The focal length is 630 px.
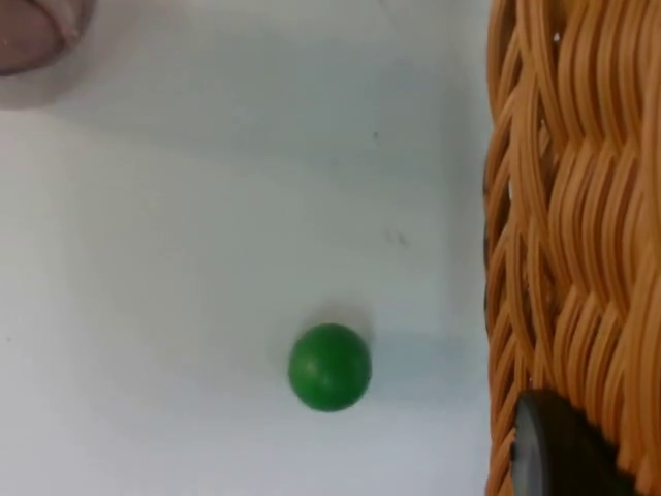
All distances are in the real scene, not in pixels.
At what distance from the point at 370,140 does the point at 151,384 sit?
0.556 feet

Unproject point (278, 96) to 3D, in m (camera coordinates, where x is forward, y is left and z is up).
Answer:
(0.324, 0.029, 0.083)

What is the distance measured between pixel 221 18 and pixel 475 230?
18.1 cm

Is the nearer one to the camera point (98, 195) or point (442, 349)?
point (98, 195)

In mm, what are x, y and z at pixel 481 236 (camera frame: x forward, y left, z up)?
(372, -86, 14)

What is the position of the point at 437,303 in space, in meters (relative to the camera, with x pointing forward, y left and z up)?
(0.364, -0.059, -0.025)

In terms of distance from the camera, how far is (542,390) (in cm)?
11.4

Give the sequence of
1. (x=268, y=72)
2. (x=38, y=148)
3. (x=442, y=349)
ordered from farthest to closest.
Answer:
(x=442, y=349) → (x=268, y=72) → (x=38, y=148)

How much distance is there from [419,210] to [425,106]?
0.189 feet

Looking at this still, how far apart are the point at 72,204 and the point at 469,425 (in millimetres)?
249

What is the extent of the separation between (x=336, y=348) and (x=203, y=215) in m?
0.09

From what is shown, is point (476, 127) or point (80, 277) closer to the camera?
point (80, 277)

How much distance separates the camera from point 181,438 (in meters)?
0.31

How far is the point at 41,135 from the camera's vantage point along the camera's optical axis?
0.935 ft

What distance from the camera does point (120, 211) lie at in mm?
299

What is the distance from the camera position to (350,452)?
0.35 meters

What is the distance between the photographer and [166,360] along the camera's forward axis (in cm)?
31.0

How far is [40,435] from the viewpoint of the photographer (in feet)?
0.95

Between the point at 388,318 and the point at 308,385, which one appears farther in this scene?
the point at 388,318

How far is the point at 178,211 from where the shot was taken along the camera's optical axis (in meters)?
0.31

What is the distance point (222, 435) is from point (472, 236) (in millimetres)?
178

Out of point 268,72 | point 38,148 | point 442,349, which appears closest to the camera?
point 38,148

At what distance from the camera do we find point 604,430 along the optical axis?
9.4 cm
